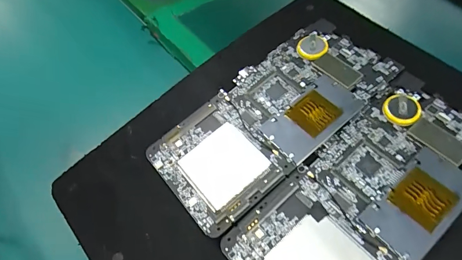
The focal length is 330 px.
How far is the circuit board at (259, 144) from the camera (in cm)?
20.2
